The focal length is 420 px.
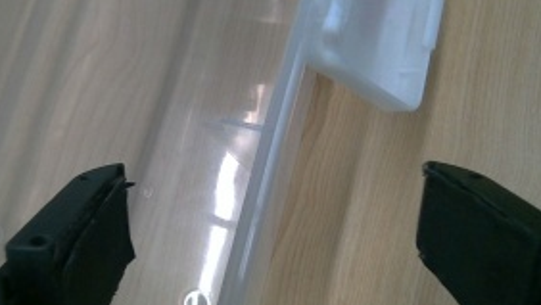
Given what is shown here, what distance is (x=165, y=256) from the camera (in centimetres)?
20.3

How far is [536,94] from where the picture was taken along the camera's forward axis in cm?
20.1

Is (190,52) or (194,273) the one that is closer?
(194,273)

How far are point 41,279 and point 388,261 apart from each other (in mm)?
161

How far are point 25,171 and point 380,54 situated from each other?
193 millimetres

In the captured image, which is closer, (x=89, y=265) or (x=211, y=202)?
(x=89, y=265)

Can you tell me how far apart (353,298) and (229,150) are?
0.300ft

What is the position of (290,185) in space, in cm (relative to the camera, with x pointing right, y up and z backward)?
(0.9, -1.6, -20.5)

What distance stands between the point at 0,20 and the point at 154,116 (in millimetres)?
123

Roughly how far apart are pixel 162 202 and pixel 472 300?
157 millimetres

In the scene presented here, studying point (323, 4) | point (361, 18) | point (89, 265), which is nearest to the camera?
point (89, 265)

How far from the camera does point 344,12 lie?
0.116 metres

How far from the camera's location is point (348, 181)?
7.96 inches

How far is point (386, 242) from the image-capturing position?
0.638 feet

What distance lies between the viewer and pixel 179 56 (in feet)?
0.738

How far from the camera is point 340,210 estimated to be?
0.200m

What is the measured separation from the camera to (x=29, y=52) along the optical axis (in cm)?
23.6

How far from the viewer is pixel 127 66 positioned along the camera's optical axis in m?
0.227

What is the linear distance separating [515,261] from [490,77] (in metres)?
0.154

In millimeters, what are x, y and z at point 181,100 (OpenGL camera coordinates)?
(-48, 28, -219)

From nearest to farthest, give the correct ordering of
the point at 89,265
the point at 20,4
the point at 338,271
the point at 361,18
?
the point at 89,265, the point at 361,18, the point at 338,271, the point at 20,4

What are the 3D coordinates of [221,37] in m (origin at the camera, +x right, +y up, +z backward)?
(-0.027, 0.062, -0.225)
